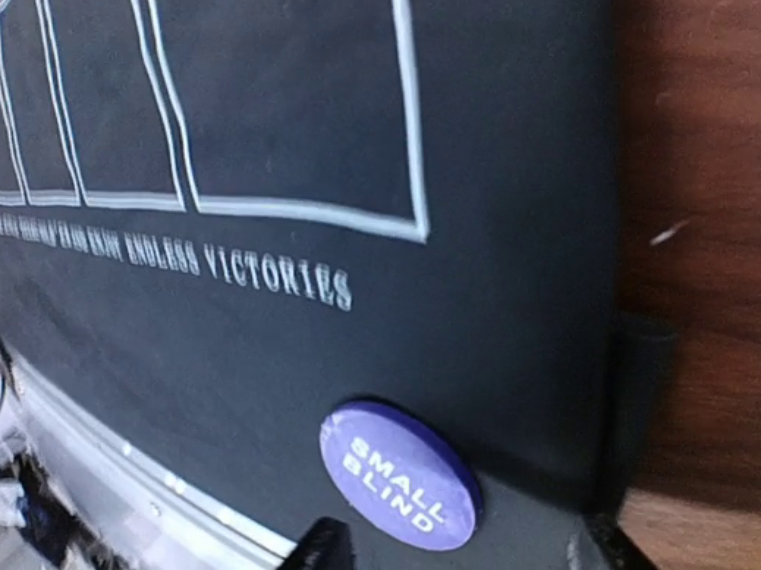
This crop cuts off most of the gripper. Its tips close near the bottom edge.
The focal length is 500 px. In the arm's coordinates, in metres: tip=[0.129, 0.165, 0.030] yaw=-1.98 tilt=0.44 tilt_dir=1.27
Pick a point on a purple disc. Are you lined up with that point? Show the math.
Purple disc: at (396, 472)
Going straight down, the gripper lands at: (490, 492)
Error right in the picture ~ -0.024 m
Error up in the picture ~ -0.003 m
Picture right, in the arm's axes = (cos(yaw), sin(yaw)) = (cos(-1.98), sin(-1.98)) = (-0.398, -0.917)
Picture up, in the arm's axes = (-sin(yaw), cos(yaw)) = (0.917, -0.398)
Move = error right * picture right + error up * picture up = -0.024 * (-0.398, -0.917) + (-0.003) * (0.917, -0.398) = (0.007, 0.023) m
New position = tip + move = (0.129, 0.165) + (0.007, 0.023) = (0.136, 0.188) m
Length of the move = sqrt(0.007**2 + 0.023**2) = 0.024 m
Lined up (within 0.02 m)? 0.024 >= 0.02, so no
